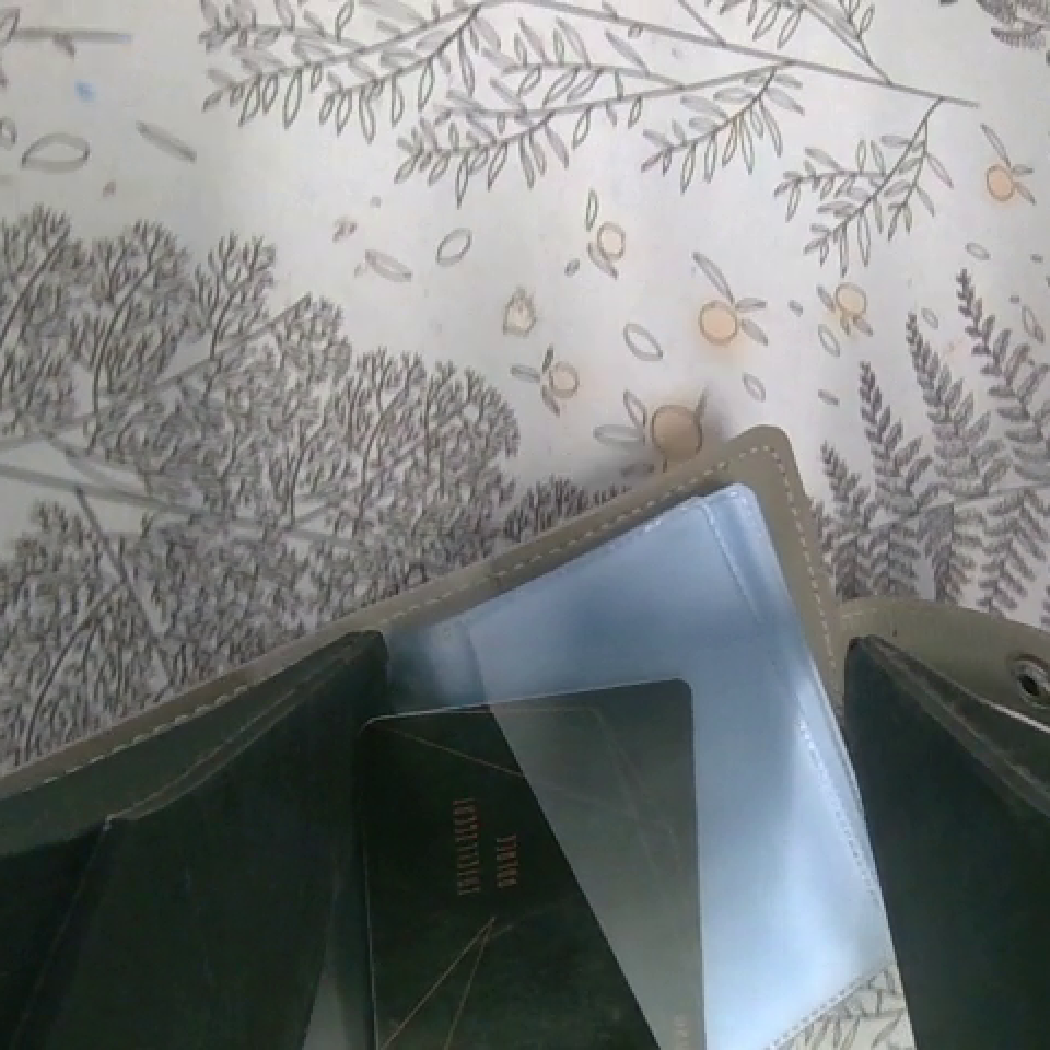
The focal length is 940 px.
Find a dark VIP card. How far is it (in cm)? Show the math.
Location: (526, 799)
Edges: (366, 876), (697, 865)
Apparent size = sqrt((697 - 366)**2 + (876 - 865)**2) = 331 px
Actual size ~ 5.4 cm
Depth = focal length * actual size / apparent size = 940 * 5.4 / 331 = 15.3 cm
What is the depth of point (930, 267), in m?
0.209
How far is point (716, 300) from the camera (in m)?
0.184
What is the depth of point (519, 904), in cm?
14.6
